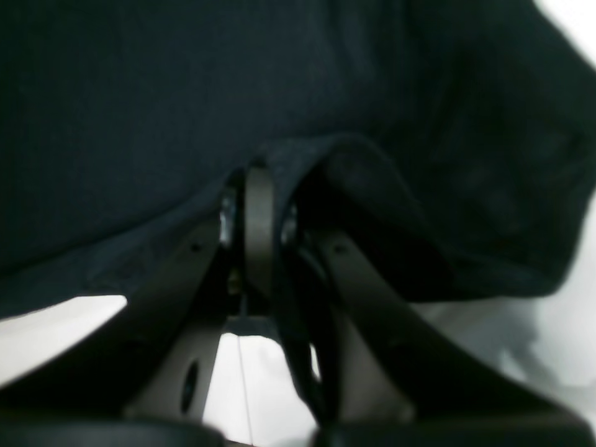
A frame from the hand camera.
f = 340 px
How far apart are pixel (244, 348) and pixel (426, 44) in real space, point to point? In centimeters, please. 19
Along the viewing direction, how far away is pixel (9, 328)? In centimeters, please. 31
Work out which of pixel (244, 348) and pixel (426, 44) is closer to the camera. pixel (426, 44)
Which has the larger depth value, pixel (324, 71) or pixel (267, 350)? pixel (267, 350)
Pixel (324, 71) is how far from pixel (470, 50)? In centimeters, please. 6
